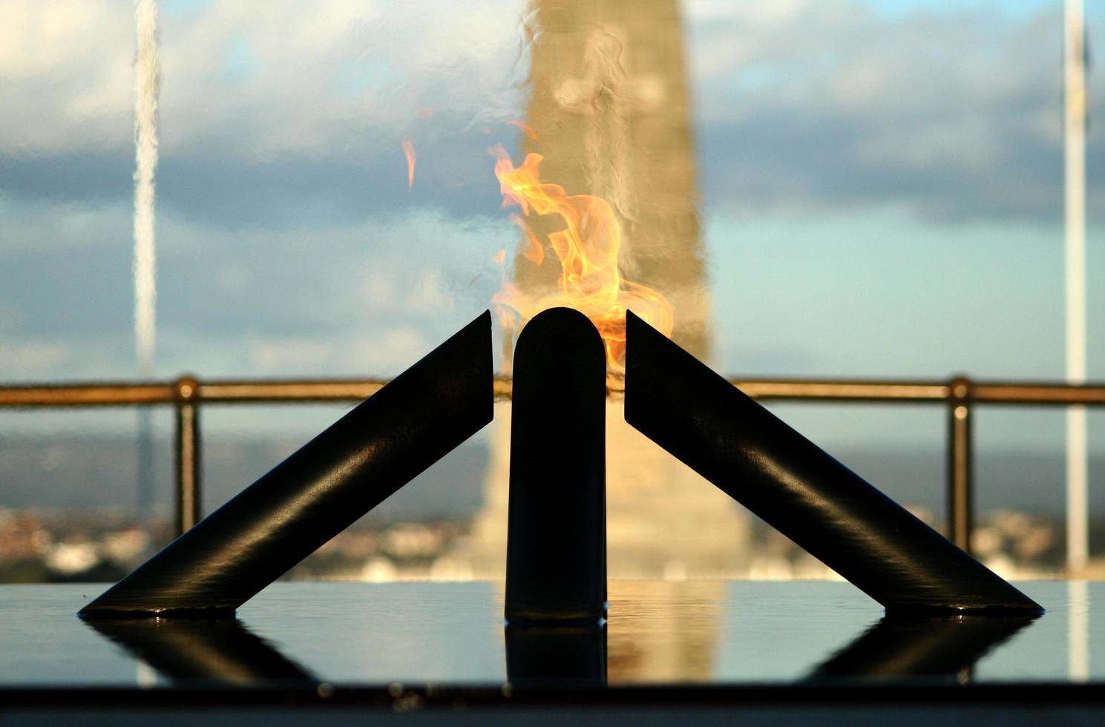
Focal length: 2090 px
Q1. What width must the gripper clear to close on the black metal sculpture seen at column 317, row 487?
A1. Approximately 0.1 metres

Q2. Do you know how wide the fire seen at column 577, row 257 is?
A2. Approximately 0.2 metres

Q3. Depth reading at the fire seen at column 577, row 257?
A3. Approximately 2.8 metres

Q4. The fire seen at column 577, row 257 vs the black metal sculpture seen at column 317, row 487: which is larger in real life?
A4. The black metal sculpture

